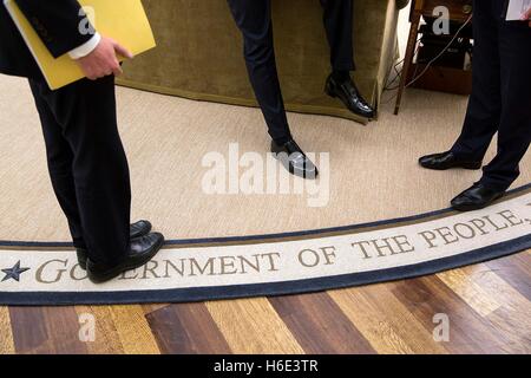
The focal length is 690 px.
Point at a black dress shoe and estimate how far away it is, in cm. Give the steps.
Position in the image: (130, 260)
Edge pixels: (90, 279), (163, 239)
Apparent size = sqrt((163 - 90)^2 + (279 - 239)^2) = 83 px
Real size ≈ 28.5 cm
Distance from the camera = focal length * real size / apparent size = 690 * 28.5 / 83 = 236.9 cm
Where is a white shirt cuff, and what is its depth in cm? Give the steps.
Position in the image: (85, 47)
Edge pixels: (70, 57), (100, 37)
Apparent size = sqrt((100 - 70)^2 + (57 - 37)^2) = 36 px
Real size ≈ 9.5 cm
Distance from the camera = focal length * real size / apparent size = 690 * 9.5 / 36 = 182.1 cm
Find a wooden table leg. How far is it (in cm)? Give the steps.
Position in the image: (407, 59)
Edge pixels: (395, 115), (418, 14)
Apparent size = sqrt((418 - 395)^2 + (115 - 14)^2) = 104 px
Real size ≈ 46.2 cm
Distance from the camera = focal length * real size / apparent size = 690 * 46.2 / 104 = 306.5 cm
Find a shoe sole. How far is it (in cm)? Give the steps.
Position in the image: (126, 267)
Edge pixels: (91, 281), (163, 245)
Apparent size = sqrt((163 - 91)^2 + (281 - 245)^2) = 80 px
Real size ≈ 26.9 cm
Distance from the camera = focal length * real size / apparent size = 690 * 26.9 / 80 = 232.0 cm
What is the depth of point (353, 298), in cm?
225.4
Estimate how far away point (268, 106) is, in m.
2.781
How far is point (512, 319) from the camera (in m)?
2.184
